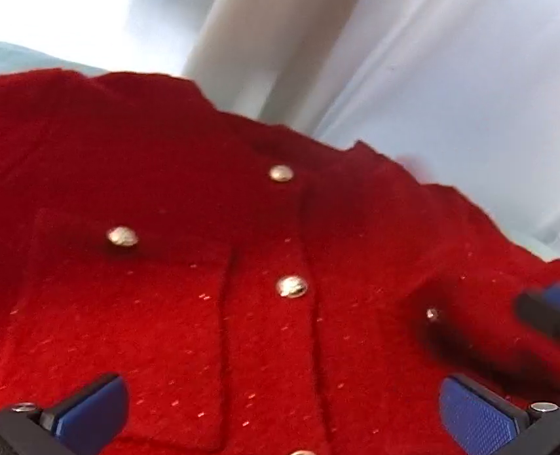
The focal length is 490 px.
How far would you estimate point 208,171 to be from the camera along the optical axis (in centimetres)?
36.4

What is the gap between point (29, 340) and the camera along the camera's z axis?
0.220 m

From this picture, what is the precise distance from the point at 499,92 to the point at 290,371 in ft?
1.307

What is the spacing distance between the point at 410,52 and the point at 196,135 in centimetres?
24.4

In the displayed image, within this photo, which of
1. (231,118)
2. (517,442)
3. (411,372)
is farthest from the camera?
(231,118)

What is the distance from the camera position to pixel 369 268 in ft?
1.185

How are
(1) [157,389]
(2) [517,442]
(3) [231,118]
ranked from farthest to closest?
(3) [231,118] > (1) [157,389] > (2) [517,442]

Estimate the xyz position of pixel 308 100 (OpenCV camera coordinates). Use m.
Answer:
(0.031, -0.138, 0.514)

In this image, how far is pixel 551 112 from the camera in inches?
19.47

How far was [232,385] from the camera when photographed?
25.0 centimetres

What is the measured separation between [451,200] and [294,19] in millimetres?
240

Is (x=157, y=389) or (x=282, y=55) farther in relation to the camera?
(x=282, y=55)

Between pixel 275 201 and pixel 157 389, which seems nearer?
pixel 157 389

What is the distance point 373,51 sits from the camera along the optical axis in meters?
0.473

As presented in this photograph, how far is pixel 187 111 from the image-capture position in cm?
40.0

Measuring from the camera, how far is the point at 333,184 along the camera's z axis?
0.416m

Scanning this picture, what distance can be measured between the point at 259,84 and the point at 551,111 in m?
0.339

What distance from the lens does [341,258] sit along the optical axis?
1.173ft

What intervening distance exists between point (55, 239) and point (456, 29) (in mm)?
415

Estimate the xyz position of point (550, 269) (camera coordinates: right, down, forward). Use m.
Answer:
(0.304, 0.044, 0.483)

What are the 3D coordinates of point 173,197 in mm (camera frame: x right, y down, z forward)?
(-74, -21, 330)

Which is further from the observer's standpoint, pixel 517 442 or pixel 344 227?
pixel 344 227

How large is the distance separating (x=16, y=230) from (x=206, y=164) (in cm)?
15.7
